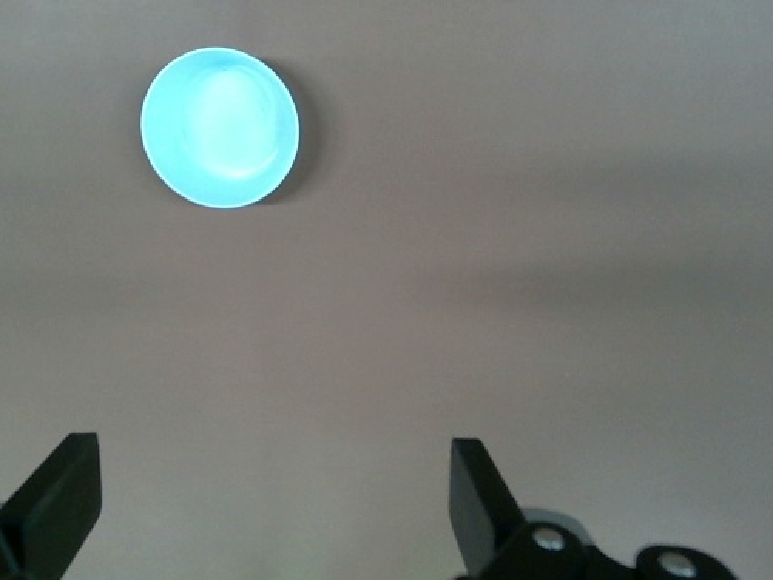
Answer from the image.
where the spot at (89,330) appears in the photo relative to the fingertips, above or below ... Above.
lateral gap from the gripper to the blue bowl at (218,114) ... Left: 0.068m.
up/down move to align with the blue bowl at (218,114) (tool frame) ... Up: 0.118m.
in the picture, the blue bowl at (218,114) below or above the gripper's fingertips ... Above.
